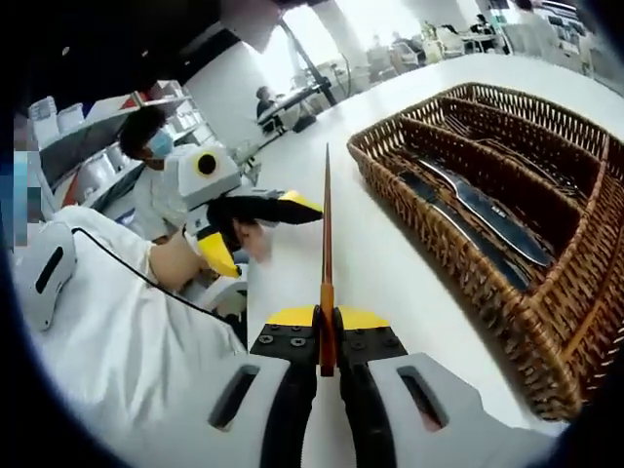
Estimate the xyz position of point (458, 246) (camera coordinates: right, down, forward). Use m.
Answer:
(0.072, 0.015, 0.093)

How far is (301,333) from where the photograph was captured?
7.3 centimetres

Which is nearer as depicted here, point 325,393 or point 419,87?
point 325,393

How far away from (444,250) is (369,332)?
0.255 ft

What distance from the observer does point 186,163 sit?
0.19 meters

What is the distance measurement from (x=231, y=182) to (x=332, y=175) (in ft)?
0.50

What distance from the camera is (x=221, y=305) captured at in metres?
0.40

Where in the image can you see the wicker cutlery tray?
(546, 331)

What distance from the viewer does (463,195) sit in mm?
151

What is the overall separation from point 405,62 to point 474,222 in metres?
3.71

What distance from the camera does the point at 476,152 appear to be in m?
0.14

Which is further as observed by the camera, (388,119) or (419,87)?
(419,87)

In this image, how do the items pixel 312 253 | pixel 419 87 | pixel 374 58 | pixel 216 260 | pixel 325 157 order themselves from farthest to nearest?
1. pixel 374 58
2. pixel 419 87
3. pixel 325 157
4. pixel 312 253
5. pixel 216 260

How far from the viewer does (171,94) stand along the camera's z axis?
2.10m

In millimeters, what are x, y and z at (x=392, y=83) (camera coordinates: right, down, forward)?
(251, -494, 608)

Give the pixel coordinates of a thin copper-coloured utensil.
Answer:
(327, 234)

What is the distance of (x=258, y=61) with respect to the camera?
9.366 feet

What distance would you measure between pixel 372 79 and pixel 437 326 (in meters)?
3.09

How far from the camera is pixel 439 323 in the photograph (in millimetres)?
108
